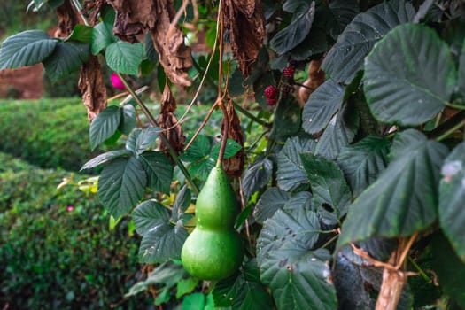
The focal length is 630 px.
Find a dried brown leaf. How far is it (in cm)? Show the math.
Position in the image: (238, 137)
Edges: (231, 99), (236, 176)
Apparent size = sqrt((236 - 231)^2 + (176 - 99)^2) = 77 px
Actual size: about 12.3 cm
Depth = focal length * actual size / apparent size = 630 * 12.3 / 77 = 100.6 cm
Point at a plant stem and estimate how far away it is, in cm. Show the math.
Position in the image: (160, 135)
Edges: (118, 73), (198, 192)
Apparent size = sqrt((198 - 118)^2 + (192 - 73)^2) = 143 px
Actual size: about 22.5 cm
Depth = focal length * actual size / apparent size = 630 * 22.5 / 143 = 99.1 cm
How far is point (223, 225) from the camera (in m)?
0.80
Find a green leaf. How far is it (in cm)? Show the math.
Position in the image: (399, 192)
Edges: (339, 246), (437, 143)
Apparent size = sqrt((437 - 339)^2 + (246 - 143)^2) = 142 px
Actual size: about 13.1 cm
Depth = focal length * actual size / apparent size = 630 * 13.1 / 142 = 58.1 cm
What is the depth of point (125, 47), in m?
0.91
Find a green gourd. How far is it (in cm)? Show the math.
Position in the image: (213, 232)
Edges: (209, 279), (220, 166)
Apparent size = sqrt((220 - 209)^2 + (279 - 166)^2) = 114 px
Actual size: about 14.2 cm
Depth = focal length * actual size / apparent size = 630 * 14.2 / 114 = 78.5 cm
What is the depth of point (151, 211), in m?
0.99
